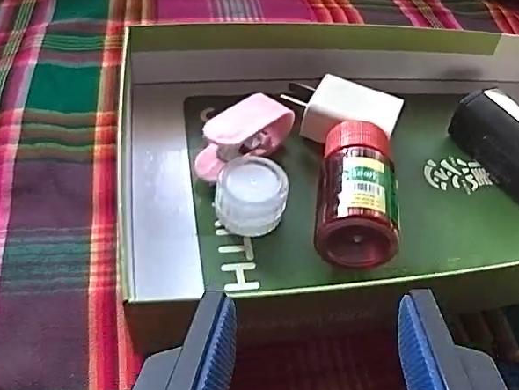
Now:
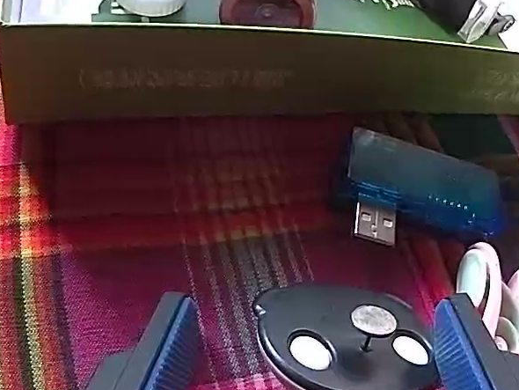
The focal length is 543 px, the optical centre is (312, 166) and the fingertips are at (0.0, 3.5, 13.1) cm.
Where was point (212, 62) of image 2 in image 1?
[310, 310]
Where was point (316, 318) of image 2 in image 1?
out of view
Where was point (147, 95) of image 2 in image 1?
[256, 333]
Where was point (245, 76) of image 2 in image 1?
[339, 315]
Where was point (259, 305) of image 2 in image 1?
out of view
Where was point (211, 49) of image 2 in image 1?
[309, 302]
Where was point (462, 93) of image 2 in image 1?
out of view
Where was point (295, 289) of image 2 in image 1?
out of view
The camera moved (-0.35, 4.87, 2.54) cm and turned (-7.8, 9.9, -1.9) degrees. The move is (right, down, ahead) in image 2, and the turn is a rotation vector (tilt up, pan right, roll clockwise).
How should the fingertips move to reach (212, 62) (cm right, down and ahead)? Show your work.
Same point in image 1: (310, 310)
Lens distortion: small
Corrected for the turn = (310, 310) rotated by (7.8, -9.9, 1.9) degrees = (213, 233)
Parallax in y = 233 - 62 = 171 px
Pixels from centre = 233 - 166 = 67 px
Depth = (focal length * move down - pixels from centre * move ahead) / parallax = (543 * 4.87 - 67 * 2.54) / 171 = (2644.41 - 170.18) / 171 = 2474.23 / 171 = 14.5 cm
Right of the camera = (x - centre x) * depth / focal length = (212 - 312) * 14.5 / 543 = -2.7 cm
Down from the camera = (y - centre y) * depth / focal length = (62 - 166) * 14.5 / 543 = -2.8 cm
From the fingertips = (right, down, depth) - fingertips = (-2.7, -2.8, 14.5) - (0.0, 3.5, 13.1) = (-2.7, -6.3, 1.4) cm
Between the fingers? no
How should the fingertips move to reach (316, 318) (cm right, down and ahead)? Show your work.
Same point in image 1: out of view, so can't triangulate
Depth ≈ 12.0 cm
Right of the camera = (x - centre x) * depth / focal length = (316 - 312) * 12.0 / 543 = 0.1 cm
Down from the camera = (y - centre y) * depth / focal length = (318 - 166) * 12.0 / 543 = 3.4 cm
From the fingertips = (right, down, depth) - fingertips = (0.1, 3.4, 12.0) - (0.0, 3.5, 13.1) = (0.1, -0.1, -1.1) cm
Between the fingers? yes
